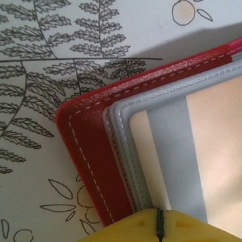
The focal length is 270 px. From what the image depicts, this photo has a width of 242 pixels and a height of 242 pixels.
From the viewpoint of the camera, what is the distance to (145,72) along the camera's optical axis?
80mm

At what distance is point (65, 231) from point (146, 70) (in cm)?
6.0

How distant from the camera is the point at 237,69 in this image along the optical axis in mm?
83

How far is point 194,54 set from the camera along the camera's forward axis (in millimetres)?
88

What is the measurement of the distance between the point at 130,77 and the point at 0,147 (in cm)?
4.1

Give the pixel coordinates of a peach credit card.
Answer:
(233, 146)

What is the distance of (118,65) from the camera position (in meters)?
0.081

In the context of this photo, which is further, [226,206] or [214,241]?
[226,206]

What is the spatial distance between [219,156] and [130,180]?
0.108 feet

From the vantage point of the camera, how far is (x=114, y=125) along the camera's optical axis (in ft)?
0.253

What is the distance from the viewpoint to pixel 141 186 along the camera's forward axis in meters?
0.086

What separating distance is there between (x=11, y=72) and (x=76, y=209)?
0.048m

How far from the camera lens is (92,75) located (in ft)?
0.260

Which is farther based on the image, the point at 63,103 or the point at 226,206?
the point at 226,206

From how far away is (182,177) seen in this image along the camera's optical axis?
88 mm

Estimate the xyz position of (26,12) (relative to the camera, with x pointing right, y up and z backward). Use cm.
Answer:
(-2.3, 2.7, -6.9)

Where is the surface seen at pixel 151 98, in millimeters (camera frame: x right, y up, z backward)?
(9, 6, -78)
